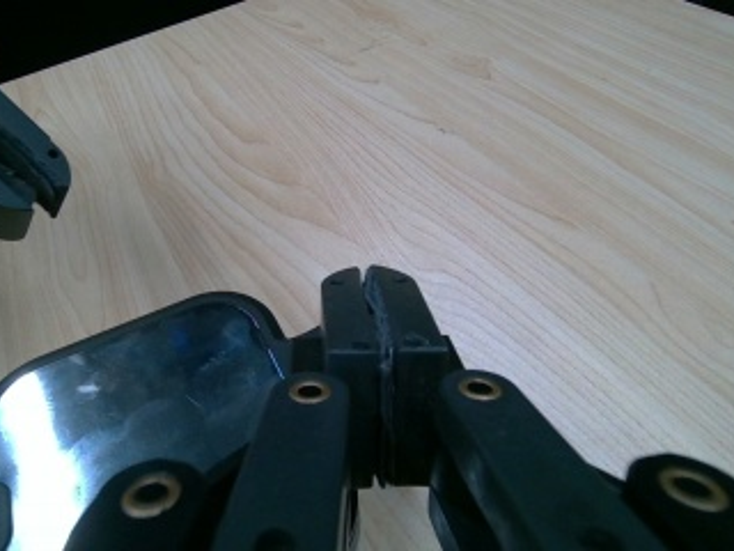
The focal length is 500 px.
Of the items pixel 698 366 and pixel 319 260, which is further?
pixel 319 260

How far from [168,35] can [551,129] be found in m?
0.334

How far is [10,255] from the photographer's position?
266mm

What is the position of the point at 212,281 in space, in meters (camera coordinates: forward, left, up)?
(0.249, 0.079, -0.003)

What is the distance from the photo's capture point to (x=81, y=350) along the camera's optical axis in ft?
0.379

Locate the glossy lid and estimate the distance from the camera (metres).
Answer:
(136, 389), 0.113 metres

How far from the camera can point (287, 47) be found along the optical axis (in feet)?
1.315

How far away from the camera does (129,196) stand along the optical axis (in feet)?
0.965

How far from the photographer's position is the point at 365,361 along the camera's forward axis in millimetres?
80

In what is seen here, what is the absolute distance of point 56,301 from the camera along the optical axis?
0.244m

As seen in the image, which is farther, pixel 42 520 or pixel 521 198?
pixel 521 198

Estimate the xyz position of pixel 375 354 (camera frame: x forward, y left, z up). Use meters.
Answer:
(0.081, -0.001, -0.013)

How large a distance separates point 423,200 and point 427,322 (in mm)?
199

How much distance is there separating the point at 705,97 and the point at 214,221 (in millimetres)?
312

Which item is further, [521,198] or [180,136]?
[180,136]

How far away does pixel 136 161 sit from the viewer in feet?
1.033

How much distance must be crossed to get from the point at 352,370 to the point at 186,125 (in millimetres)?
311

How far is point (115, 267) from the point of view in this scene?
0.844 ft
